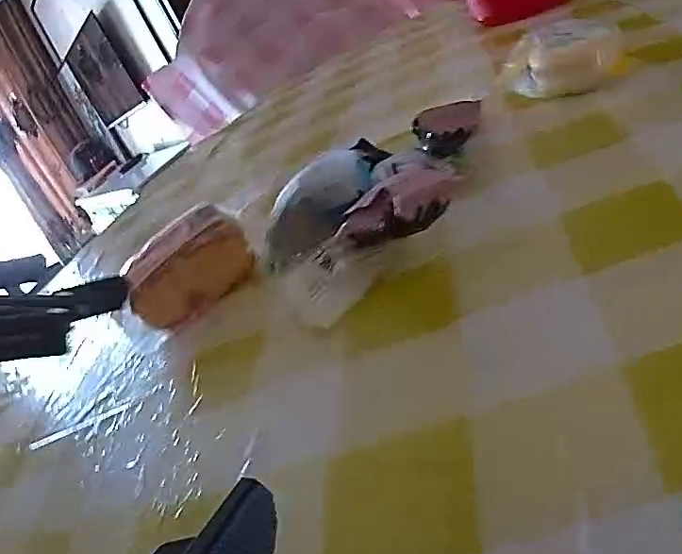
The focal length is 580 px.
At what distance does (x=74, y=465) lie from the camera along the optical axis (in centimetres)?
32.3

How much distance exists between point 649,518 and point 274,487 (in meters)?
0.142

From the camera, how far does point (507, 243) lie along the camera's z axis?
0.272 meters

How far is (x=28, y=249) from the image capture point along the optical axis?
4978 millimetres

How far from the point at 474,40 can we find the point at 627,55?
29.3cm

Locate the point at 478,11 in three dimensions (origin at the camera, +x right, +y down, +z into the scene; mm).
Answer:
(164, -355, 701)

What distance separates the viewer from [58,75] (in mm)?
4686

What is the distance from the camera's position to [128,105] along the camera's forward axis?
12.362 feet

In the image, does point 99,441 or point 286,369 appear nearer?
point 286,369

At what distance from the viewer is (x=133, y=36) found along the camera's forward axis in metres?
3.091

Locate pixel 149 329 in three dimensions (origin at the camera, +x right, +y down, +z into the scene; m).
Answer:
(-0.146, 0.036, 0.422)

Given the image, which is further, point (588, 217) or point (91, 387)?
point (91, 387)

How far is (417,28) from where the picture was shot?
3.071 feet

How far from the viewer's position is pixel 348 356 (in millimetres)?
264

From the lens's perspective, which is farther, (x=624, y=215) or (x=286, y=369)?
(x=286, y=369)

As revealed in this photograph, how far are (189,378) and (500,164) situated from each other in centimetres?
22.6

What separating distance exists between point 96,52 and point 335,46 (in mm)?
3012

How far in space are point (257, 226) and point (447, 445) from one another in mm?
316

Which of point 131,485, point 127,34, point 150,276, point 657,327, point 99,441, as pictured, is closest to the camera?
point 657,327

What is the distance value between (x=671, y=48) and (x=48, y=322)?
46.3 centimetres

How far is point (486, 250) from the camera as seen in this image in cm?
27.6

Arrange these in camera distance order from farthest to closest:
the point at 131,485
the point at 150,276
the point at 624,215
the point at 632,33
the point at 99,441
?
1. the point at 632,33
2. the point at 150,276
3. the point at 99,441
4. the point at 131,485
5. the point at 624,215

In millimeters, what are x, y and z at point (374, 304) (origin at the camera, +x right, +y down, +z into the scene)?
(16, 13, 288)
